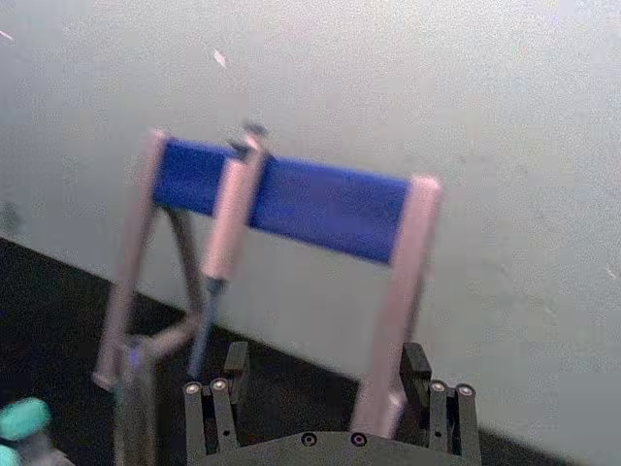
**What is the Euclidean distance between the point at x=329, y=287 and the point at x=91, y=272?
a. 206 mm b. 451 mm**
b

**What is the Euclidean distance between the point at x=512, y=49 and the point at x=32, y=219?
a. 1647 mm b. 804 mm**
b

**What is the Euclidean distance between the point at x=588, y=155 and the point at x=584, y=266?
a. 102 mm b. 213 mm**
a

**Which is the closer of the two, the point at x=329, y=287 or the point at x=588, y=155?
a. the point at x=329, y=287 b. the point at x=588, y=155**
b

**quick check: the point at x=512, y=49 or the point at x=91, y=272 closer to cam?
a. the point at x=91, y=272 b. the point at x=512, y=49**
b

